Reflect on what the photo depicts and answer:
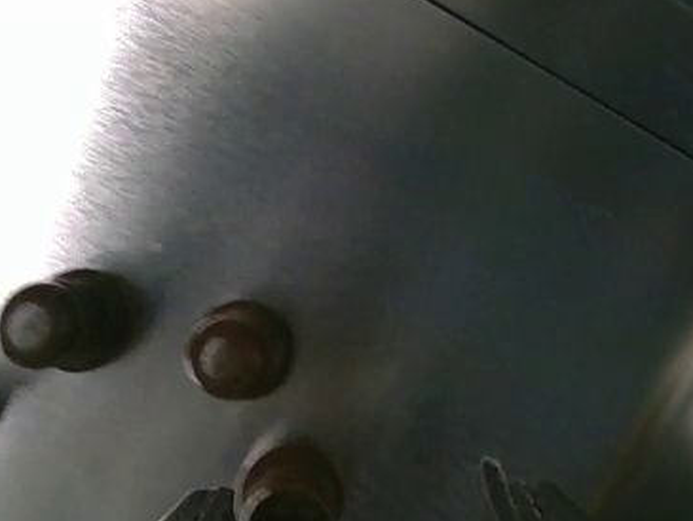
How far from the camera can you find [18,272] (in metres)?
0.128

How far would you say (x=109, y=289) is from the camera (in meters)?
0.123

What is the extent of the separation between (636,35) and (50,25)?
0.089 m

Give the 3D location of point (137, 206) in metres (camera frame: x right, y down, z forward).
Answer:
(-0.033, -0.009, 0.130)

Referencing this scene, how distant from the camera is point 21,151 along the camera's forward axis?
12.9 cm

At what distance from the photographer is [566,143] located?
0.436ft

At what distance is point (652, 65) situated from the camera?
0.111 m

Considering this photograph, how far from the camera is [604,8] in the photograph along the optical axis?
0.341 feet

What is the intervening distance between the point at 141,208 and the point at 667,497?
3.81 inches

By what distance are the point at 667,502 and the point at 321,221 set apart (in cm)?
7.2

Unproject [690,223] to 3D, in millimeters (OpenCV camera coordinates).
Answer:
(57, -6, 134)

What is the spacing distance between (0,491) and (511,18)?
4.20 inches

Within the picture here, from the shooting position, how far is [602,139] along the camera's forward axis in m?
0.133

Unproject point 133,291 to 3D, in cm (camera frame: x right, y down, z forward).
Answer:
(-3.3, 0.5, 12.9)

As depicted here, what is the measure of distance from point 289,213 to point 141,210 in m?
0.023

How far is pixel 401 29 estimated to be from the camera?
0.132 metres

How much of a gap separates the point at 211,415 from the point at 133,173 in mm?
40

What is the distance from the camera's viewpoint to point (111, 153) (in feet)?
0.426
